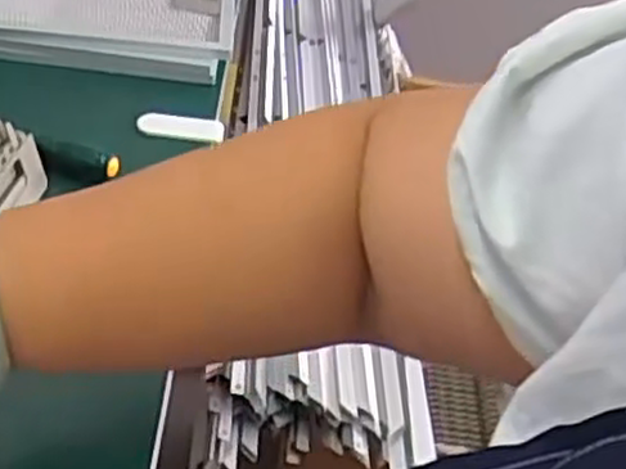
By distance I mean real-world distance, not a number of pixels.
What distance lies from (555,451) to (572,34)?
133 mm

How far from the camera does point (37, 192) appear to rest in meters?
0.542

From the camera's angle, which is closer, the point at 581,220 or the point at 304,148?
the point at 581,220

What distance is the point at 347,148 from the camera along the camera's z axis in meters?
0.362

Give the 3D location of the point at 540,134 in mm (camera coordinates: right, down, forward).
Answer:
(70, -32, 291)

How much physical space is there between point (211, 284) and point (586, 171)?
0.493 feet

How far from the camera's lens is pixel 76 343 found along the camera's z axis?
0.351 m

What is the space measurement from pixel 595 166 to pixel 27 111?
0.506 m

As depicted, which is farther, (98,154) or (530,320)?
(98,154)

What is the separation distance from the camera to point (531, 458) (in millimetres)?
267

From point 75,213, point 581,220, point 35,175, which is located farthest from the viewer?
point 35,175

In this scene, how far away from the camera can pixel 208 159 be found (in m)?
0.363

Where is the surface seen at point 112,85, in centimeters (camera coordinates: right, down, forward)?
(-15.4, -11.4, 67.1)

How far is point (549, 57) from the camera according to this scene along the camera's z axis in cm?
30.6

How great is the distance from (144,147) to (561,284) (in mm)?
397

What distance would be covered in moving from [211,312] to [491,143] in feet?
0.436

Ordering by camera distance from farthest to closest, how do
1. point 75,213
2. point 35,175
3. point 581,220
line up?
1. point 35,175
2. point 75,213
3. point 581,220

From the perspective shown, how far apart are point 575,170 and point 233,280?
5.56 inches

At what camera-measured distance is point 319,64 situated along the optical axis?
39.84 inches

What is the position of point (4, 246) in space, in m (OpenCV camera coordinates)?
(-0.118, 0.005, 0.335)

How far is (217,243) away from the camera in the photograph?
1.164ft

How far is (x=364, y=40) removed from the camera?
3.618 ft

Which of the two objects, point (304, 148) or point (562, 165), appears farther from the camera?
point (304, 148)
